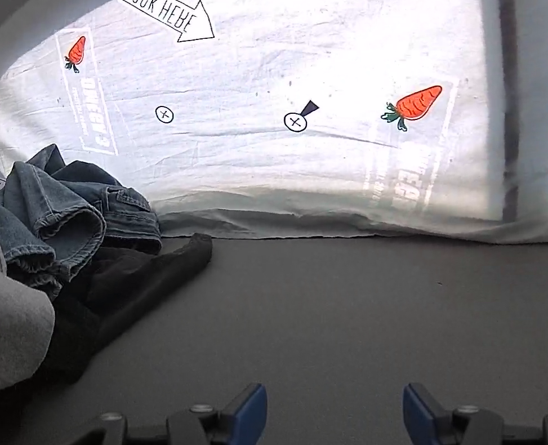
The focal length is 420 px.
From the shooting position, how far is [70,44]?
52.7cm

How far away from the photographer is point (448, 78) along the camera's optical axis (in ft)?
1.216

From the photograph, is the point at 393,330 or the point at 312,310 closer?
the point at 393,330

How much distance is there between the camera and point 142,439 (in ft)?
0.273

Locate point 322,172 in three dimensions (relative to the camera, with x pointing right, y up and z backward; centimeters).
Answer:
(5.8, 6.2, -51.2)

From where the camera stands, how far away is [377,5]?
1.177 ft

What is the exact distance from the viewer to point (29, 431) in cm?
36.5

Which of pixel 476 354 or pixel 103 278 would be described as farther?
pixel 103 278

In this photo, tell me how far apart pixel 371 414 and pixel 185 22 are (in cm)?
45.6

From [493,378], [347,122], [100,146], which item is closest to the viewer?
[493,378]

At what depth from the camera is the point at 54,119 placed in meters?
0.639

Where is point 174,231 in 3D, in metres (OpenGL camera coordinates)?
(-0.151, -0.010, -0.627)

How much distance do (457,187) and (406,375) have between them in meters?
0.228

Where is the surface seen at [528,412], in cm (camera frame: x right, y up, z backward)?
(18.4, -13.5, -24.2)

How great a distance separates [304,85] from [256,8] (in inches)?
4.10

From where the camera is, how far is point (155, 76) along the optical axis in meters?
0.518

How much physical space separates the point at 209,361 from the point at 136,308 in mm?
143

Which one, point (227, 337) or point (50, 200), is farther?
point (50, 200)

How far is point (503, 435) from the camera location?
0.072m

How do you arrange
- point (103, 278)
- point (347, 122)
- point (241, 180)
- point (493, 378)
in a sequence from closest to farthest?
point (493, 378), point (347, 122), point (103, 278), point (241, 180)

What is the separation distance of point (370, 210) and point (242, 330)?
0.684ft

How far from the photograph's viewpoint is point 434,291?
1.249ft

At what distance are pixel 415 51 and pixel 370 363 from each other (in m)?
0.296
